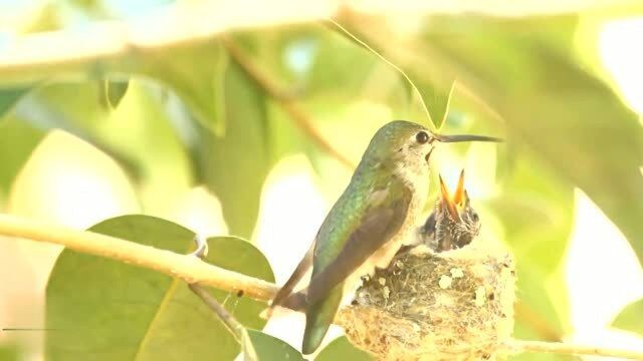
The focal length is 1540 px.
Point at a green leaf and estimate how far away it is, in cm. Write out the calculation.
Location: (239, 152)
Opposite edges: (235, 233), (241, 70)
Size in pixels = sqrt((241 - 235)^2 + (233 - 70)^2) = 163 px
Physical size: about 5.2 cm
Distance = focal length * physical size / size in pixels = 1540 * 5.2 / 163 = 49.1 cm
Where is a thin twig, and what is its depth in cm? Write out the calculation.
Location: (282, 100)
Opposite edges: (220, 37), (350, 167)
Size in pixels = sqrt((350 - 220)^2 + (167 - 37)^2) = 184 px
Physical size: about 6.1 cm
Distance = focal length * physical size / size in pixels = 1540 * 6.1 / 184 = 51.1 cm
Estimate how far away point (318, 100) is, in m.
0.519
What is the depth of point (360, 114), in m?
0.527
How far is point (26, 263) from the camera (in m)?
0.517
